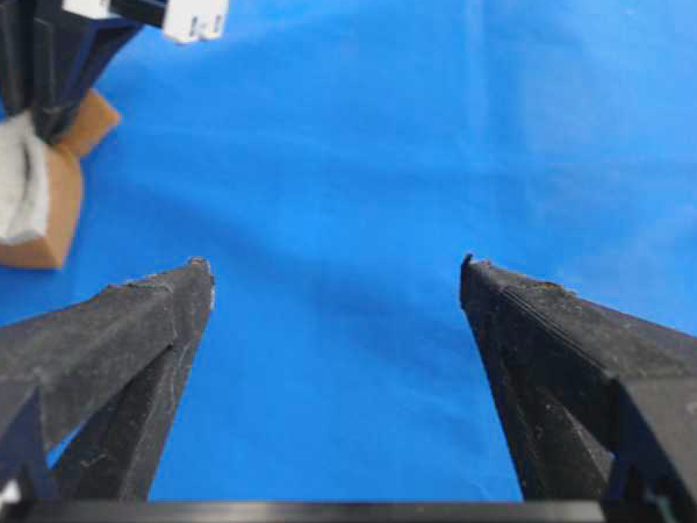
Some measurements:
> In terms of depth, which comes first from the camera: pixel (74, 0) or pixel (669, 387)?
Should be pixel (669, 387).
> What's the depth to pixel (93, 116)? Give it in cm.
Close to 35.4 centimetres.
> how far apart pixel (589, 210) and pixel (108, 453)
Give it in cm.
Best guess: 30.8 centimetres.
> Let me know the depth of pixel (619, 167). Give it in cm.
39.4 centimetres.
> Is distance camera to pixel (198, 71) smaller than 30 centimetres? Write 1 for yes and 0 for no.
0
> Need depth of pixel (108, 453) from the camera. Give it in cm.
Roughly 12.8 centimetres.
